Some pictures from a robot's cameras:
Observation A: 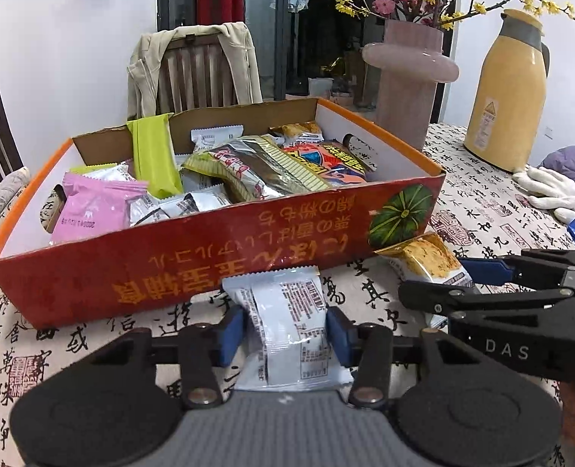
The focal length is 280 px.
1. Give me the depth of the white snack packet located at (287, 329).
Roughly 0.135 m.
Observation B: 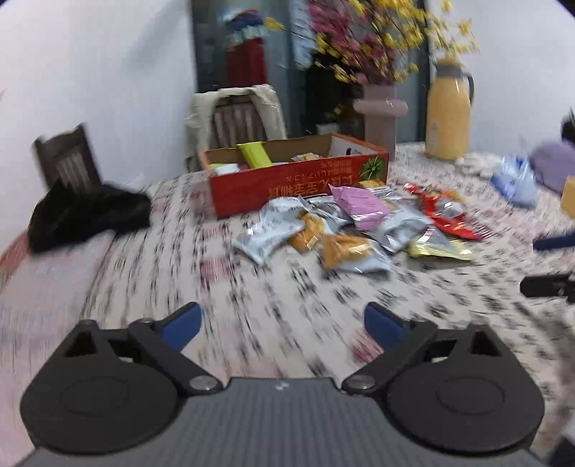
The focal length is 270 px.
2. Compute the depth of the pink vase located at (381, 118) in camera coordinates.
Roughly 0.623 m.
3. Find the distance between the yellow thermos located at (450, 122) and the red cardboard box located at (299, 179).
Roughly 0.525 m.
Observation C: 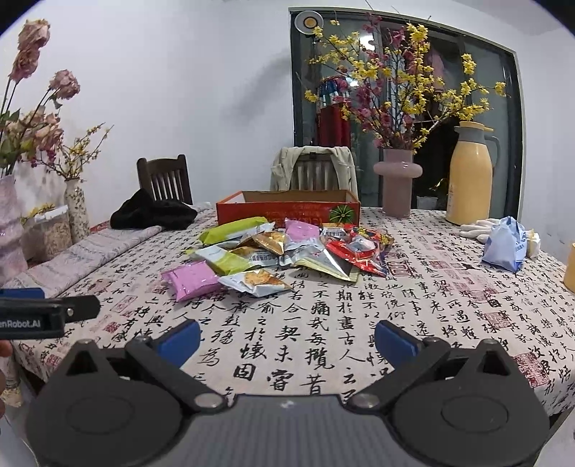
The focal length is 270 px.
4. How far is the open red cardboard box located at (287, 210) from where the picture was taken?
Roughly 0.582 m.
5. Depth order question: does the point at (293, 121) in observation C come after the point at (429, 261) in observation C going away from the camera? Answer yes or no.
Yes.
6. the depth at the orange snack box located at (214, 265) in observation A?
Roughly 0.158 m.
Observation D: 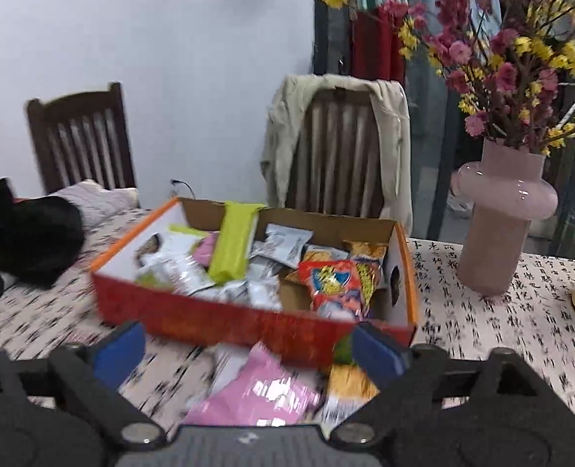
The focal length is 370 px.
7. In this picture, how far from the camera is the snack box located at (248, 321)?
Roughly 0.312 m.
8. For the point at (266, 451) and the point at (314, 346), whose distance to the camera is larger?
The point at (314, 346).
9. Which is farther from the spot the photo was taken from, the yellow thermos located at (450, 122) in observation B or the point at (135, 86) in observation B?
The point at (135, 86) in observation B.
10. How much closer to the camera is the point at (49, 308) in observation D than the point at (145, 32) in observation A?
0.742 m.
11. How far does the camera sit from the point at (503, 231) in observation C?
Roughly 0.363 m.
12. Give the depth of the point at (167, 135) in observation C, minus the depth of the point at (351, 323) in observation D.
0.918 m.
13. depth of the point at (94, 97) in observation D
Roughly 0.967 m.
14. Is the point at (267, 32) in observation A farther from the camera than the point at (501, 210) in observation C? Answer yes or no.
No.
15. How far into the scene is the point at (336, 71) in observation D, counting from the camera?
Roughly 1.706 m.
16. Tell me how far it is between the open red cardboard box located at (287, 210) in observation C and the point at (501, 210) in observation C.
Roughly 2.640 m.
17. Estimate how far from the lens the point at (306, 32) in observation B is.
Roughly 2.079 m.
